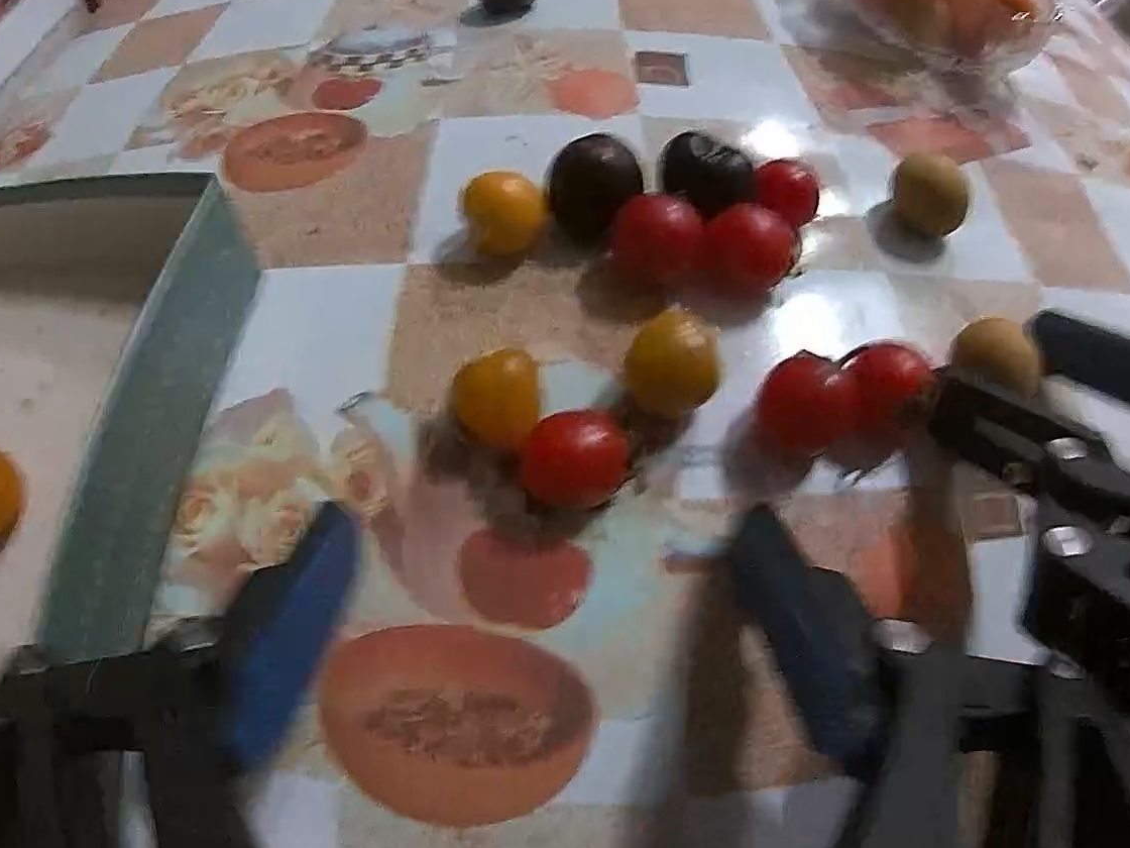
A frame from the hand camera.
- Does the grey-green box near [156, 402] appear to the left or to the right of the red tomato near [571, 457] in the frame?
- Left.
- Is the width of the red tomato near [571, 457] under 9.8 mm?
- No.
